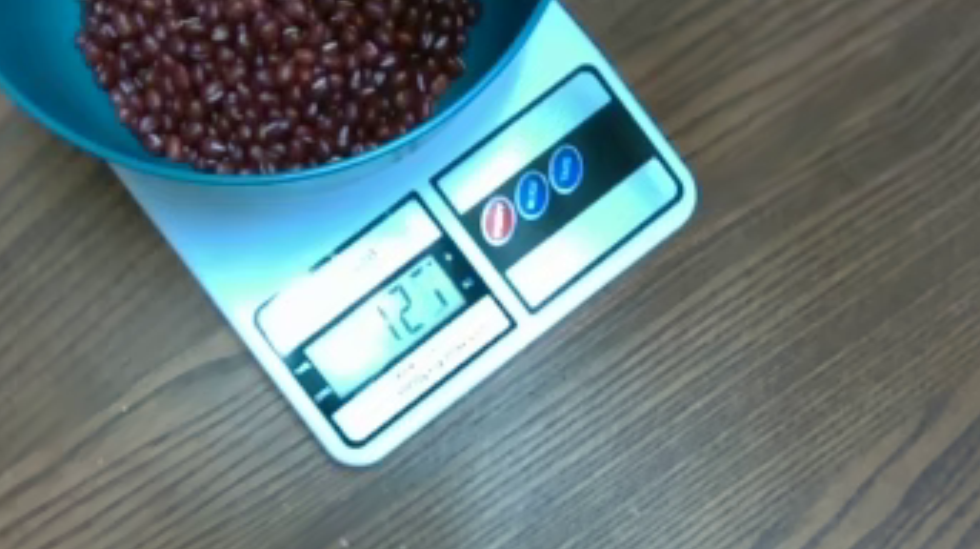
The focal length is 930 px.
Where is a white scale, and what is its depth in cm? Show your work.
Location: (387, 273)
Edges: (234, 324), (598, 52)
Size in pixels = √((598 − 234)² + (324 − 52)²) = 454 px
Real size ≈ 15.1 cm
Distance = focal length × real size ÷ size in pixels = 930 × 15.1 ÷ 454 = 30.9 cm
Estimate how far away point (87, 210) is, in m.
0.326
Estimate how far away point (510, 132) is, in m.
0.306
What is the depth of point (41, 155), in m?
0.328
